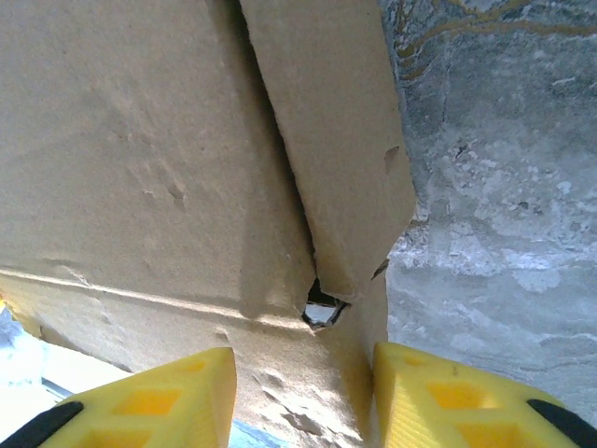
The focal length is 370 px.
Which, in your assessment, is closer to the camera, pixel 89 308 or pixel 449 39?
pixel 449 39

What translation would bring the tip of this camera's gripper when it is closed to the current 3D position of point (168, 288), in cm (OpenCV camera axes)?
(-3.8, -1.7, 1.0)

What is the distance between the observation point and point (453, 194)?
10.7cm

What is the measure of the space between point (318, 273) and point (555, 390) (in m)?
0.11

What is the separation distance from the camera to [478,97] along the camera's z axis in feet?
0.30

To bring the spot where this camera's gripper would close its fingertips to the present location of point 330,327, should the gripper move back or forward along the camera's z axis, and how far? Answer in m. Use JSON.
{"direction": "back", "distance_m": 0.017}

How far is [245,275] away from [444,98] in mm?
69

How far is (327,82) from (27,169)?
10.5 centimetres

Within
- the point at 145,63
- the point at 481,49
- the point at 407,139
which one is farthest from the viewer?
the point at 407,139

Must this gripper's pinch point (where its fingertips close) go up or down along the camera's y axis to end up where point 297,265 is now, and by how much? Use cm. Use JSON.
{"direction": "up", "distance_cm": 2.8}

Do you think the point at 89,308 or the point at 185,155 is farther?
the point at 89,308

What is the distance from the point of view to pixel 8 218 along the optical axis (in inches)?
5.96

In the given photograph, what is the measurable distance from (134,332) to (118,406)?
0.277 ft

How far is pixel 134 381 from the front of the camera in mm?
72

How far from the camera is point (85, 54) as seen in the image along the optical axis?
0.07 metres

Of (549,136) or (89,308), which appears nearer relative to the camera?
(549,136)

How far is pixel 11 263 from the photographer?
0.18 m

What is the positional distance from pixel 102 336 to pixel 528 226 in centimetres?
18.2

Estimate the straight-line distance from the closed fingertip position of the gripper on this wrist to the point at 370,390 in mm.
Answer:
19

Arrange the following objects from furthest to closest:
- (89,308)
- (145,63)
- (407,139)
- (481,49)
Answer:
(89,308) > (407,139) > (481,49) > (145,63)

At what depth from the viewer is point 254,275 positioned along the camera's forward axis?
0.08 meters

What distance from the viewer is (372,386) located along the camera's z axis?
0.10 meters

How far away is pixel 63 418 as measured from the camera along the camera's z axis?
60 mm

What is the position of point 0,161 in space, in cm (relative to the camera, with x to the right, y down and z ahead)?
(-10.3, -2.2, 12.4)

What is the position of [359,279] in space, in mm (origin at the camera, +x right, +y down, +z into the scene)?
(12, 11, 73)

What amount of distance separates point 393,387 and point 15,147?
12.7 cm

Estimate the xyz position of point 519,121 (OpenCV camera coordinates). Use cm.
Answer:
(5.5, -2.6, 9.0)
